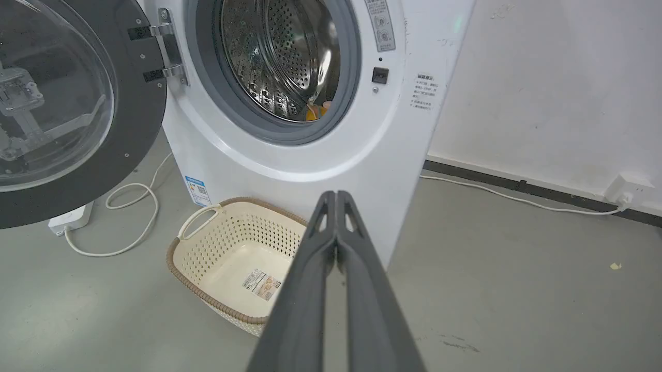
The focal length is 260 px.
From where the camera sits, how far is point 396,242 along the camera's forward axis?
55.2 centimetres

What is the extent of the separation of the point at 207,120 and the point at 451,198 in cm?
81.5

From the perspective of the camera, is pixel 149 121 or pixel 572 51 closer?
pixel 149 121

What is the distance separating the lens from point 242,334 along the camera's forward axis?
1.764 ft

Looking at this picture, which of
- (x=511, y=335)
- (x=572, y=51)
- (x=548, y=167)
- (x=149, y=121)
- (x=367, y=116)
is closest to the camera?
(x=367, y=116)

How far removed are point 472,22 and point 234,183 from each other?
803 millimetres

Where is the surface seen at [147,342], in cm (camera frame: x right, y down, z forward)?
(-38.4, 33.3, 51.4)

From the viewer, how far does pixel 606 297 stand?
61.9 cm

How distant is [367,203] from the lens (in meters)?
0.52

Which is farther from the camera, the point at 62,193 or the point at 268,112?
the point at 268,112

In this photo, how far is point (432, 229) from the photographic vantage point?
2.587 feet

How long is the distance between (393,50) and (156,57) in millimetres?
436

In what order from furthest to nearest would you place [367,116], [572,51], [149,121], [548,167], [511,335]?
[548,167] > [572,51] > [511,335] > [149,121] > [367,116]

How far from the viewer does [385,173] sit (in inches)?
18.01

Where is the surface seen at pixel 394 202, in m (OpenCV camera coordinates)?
(0.125, 0.036, 0.490)

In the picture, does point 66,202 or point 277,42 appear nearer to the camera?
point 66,202

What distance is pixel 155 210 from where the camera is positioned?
2.656 ft

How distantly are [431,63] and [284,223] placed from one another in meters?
0.46

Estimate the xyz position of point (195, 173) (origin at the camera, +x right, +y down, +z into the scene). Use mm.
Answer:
(-365, -30, 687)

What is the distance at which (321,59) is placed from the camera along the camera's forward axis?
30.90 inches

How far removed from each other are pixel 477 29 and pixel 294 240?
2.576 feet

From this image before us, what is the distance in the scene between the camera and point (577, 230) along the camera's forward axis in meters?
0.80

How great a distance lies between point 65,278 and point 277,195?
594 millimetres
